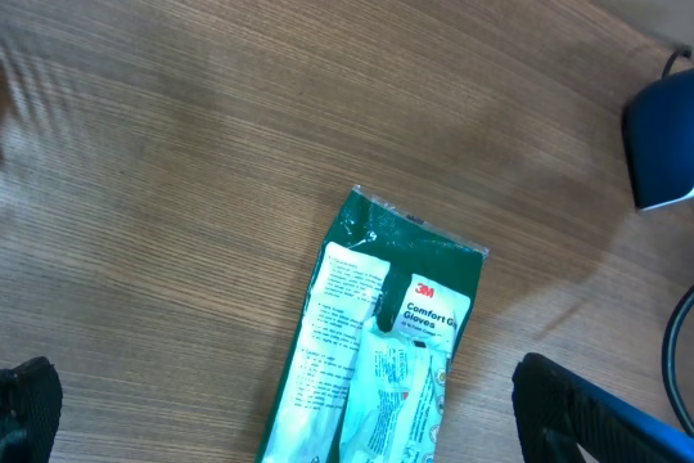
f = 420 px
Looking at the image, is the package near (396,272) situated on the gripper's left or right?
right

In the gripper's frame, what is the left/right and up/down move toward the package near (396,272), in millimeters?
75 mm to the right; 93 mm down

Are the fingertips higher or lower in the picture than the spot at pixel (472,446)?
higher

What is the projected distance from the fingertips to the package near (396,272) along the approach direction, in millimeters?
around 200 mm

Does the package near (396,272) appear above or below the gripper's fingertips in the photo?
above

